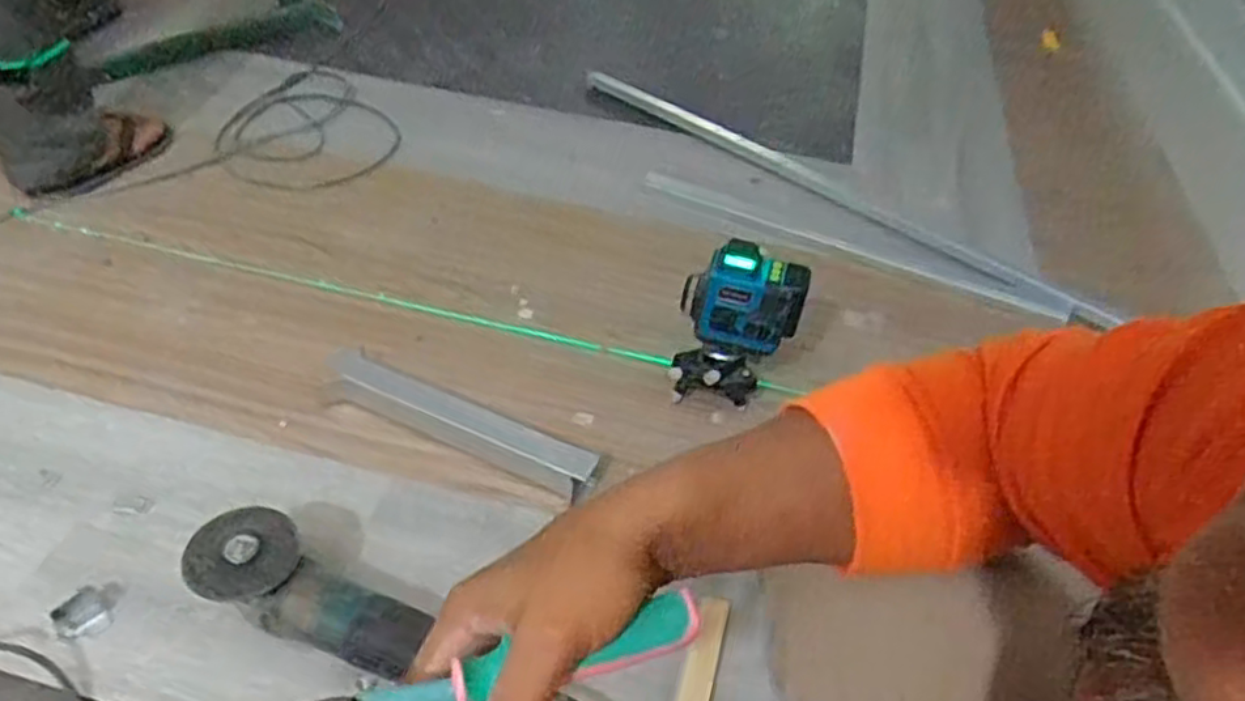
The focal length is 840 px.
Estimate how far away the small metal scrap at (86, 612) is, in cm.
78.8
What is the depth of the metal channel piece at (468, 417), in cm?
98.1
